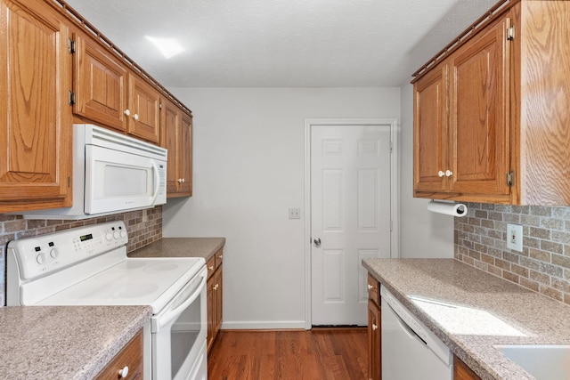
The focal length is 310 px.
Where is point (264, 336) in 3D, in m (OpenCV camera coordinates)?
(-0.18, 1.35, 2.89)

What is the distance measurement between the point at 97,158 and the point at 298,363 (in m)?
2.06

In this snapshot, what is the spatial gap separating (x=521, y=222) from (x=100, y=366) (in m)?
1.80

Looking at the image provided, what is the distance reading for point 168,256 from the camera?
2188mm

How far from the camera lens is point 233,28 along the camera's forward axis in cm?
188

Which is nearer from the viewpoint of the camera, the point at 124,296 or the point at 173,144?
the point at 124,296

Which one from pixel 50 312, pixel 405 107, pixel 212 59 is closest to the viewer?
pixel 50 312

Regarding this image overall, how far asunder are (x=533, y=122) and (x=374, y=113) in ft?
6.53

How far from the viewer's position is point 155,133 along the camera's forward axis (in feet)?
6.99

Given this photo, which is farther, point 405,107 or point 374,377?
point 405,107

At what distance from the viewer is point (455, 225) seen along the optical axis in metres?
2.12

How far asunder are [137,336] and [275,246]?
192 cm

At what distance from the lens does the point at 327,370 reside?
7.72 ft

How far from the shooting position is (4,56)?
97 centimetres

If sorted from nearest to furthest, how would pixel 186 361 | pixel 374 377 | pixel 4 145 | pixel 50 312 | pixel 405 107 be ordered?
pixel 4 145, pixel 50 312, pixel 186 361, pixel 374 377, pixel 405 107

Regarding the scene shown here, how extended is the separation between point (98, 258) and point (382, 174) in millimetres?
2469

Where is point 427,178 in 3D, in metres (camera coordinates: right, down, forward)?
(0.83, -0.07, 1.82)

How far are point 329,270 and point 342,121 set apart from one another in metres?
1.46

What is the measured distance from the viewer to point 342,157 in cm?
308

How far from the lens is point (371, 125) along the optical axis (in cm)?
307

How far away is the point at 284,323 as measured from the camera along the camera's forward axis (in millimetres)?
3020

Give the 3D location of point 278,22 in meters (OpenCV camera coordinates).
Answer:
(-0.04, -0.98, 1.82)
